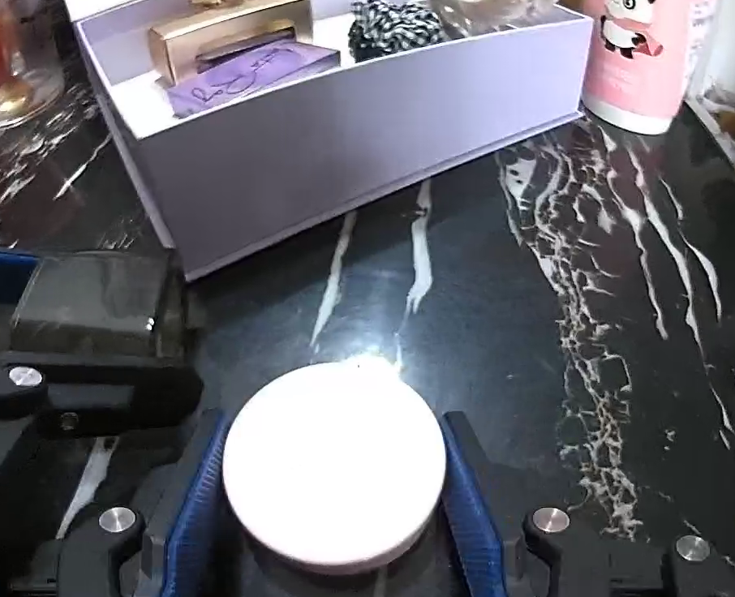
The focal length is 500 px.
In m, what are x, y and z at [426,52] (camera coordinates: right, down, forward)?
(0.022, -0.089, 0.165)

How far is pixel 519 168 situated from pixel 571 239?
0.049m

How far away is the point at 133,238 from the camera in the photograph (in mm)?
188

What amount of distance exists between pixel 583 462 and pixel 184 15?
34.5 cm

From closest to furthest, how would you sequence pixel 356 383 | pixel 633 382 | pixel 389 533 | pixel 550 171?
pixel 389 533
pixel 356 383
pixel 633 382
pixel 550 171

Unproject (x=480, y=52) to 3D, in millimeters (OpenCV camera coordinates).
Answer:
(46, -98, 179)

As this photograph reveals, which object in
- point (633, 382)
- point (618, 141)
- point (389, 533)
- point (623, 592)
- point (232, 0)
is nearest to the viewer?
point (623, 592)

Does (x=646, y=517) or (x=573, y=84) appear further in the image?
(x=573, y=84)

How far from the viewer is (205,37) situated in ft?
0.839

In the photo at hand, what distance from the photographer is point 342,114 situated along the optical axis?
16.3cm

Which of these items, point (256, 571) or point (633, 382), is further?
point (633, 382)

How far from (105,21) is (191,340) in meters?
0.250

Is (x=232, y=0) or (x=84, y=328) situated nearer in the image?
(x=84, y=328)

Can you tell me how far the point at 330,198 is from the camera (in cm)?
18.3

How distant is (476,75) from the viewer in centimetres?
18.6

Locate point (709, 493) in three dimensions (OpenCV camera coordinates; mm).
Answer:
(100, 57, 112)

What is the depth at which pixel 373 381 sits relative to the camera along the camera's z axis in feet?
0.382

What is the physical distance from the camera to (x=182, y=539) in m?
0.074

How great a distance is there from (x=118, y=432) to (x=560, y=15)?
10.52 inches

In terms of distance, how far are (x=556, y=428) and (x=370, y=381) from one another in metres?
0.058

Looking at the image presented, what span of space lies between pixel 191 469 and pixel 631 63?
0.259 metres

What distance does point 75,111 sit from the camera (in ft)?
0.915

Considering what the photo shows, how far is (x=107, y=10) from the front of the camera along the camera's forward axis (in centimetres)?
25.7
